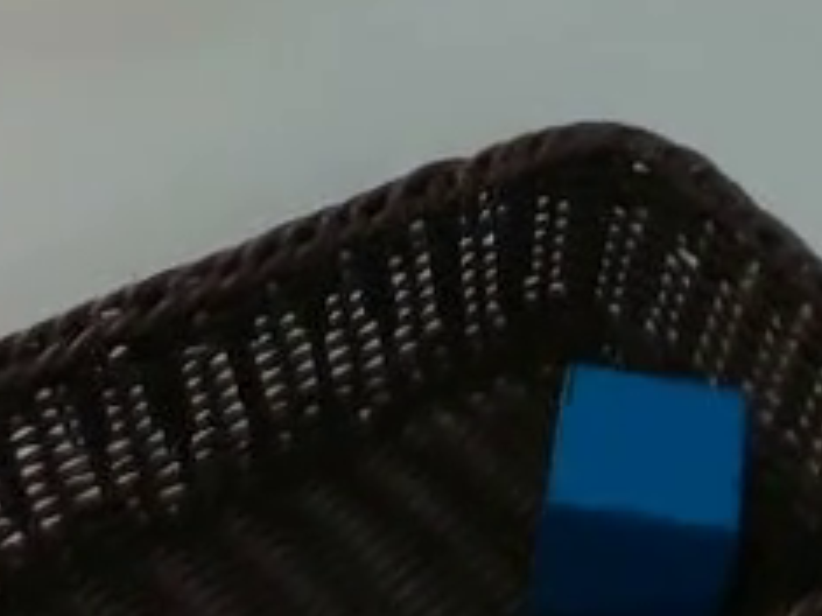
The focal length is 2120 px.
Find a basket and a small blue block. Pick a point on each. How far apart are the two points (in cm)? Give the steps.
Basket: at (148, 593), depth ~ 57.7 cm
Small blue block: at (645, 463), depth ~ 55.6 cm
Difference in the image plane ~ 13.8 cm
Depth difference = 57.7 - 55.6 = 2.1 cm
Total distance = sqrt(difference in the image plane**2 + depth difference**2) = sqrt(13.8**2 + 2.1**2) = 14.0 cm
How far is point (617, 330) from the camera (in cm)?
66.8
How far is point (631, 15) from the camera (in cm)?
82.3
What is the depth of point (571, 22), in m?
0.814
